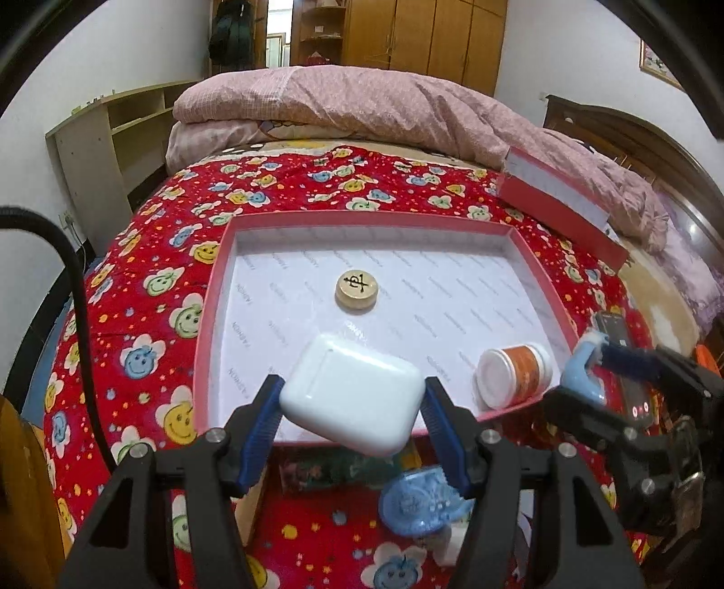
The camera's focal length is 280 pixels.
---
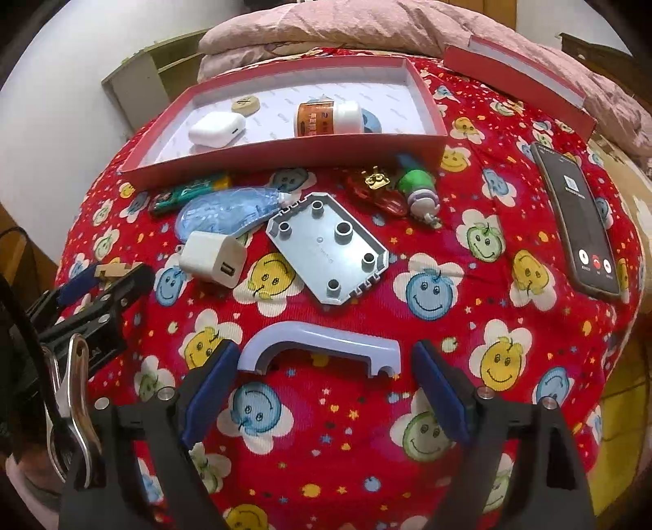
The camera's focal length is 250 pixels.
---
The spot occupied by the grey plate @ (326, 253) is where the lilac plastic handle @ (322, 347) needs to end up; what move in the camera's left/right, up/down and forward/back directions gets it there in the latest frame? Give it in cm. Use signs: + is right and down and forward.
[0.2, -4.2, 3.3]
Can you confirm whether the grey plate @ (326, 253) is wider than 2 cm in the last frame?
yes
